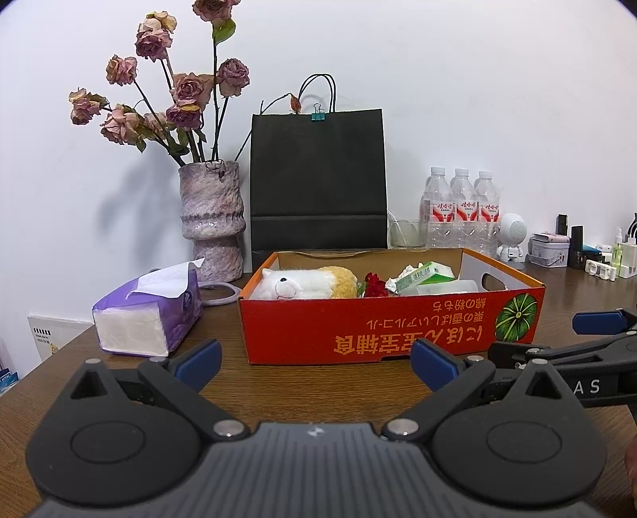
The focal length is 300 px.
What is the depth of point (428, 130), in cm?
60.0
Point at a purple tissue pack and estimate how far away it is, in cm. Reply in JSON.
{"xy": [147, 314], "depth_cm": 27.5}
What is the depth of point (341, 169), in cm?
52.3
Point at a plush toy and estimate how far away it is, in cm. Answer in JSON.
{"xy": [306, 283], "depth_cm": 32.5}
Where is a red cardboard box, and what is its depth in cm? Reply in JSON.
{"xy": [392, 334], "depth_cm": 27.0}
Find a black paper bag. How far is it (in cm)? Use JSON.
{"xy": [318, 179], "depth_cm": 53.0}
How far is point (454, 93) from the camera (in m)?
0.572
